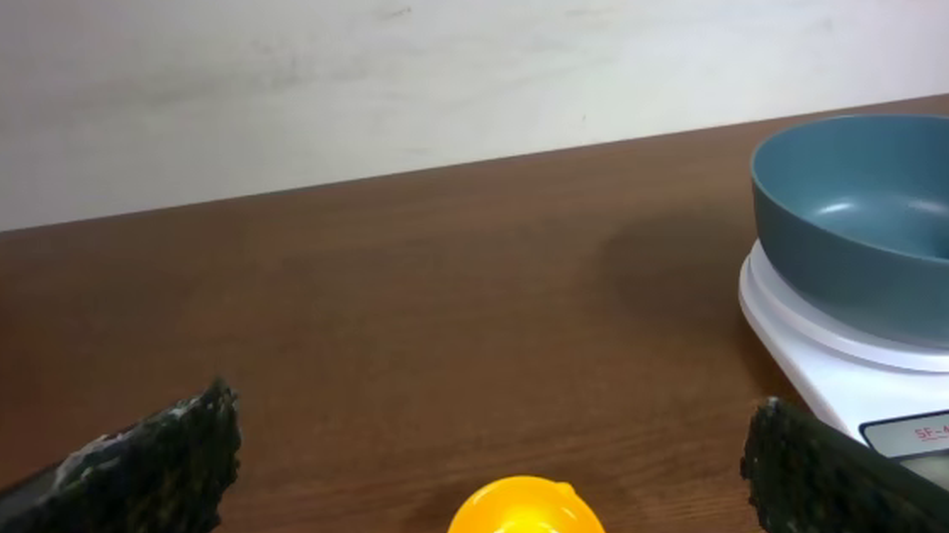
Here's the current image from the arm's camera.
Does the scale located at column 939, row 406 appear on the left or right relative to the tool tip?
right
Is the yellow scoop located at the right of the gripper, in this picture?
Yes.
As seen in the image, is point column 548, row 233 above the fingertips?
Yes.
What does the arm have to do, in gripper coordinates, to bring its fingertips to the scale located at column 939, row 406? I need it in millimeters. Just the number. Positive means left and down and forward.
-205, 113, 122
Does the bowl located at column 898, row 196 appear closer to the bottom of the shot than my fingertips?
No.
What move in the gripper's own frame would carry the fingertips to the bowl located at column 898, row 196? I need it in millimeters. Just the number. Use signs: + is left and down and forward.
-254, 62, 253
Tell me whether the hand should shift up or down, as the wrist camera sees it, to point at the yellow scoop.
down
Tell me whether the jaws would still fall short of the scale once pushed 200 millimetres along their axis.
No.
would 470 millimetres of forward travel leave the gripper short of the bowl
No.
